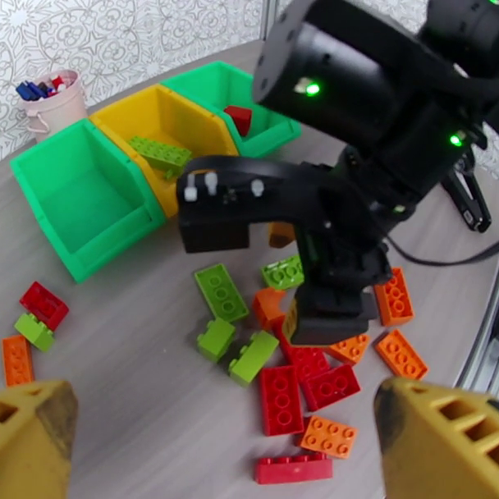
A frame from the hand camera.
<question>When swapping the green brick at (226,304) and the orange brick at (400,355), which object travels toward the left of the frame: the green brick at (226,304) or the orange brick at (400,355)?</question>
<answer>The orange brick.</answer>
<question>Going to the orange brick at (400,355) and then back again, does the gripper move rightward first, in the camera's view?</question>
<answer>Yes.</answer>
